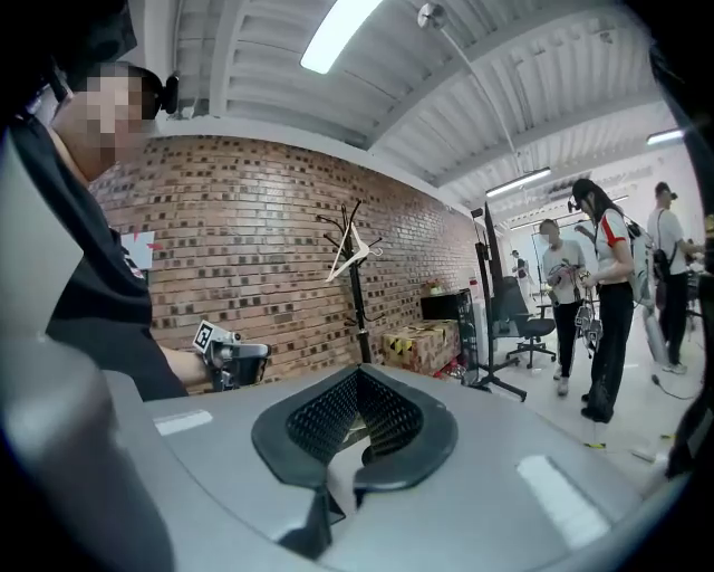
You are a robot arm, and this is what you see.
Which would the camera see as farther away: point [319, 255] or the rack located at [358, 307]?
Point [319, 255]
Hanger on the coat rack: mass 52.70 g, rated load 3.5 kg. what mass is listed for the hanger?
52.70 g
Guess how far point [433, 216] is from the lens.
1.97 m
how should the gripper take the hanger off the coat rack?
Grip it lightly on one arm, then lift so the hook clears the peg before pulling away.
Estimate, in the real 3D scene, the distance from the rack located at [358, 307] to point [433, 216].
1.74 m
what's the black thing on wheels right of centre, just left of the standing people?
an office chair
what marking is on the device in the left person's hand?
a black-and-white square marker
Determine whether point [459, 266] is positioned farther from the camera than point [499, 351]. Write 1 for yes and 0 for no.
1
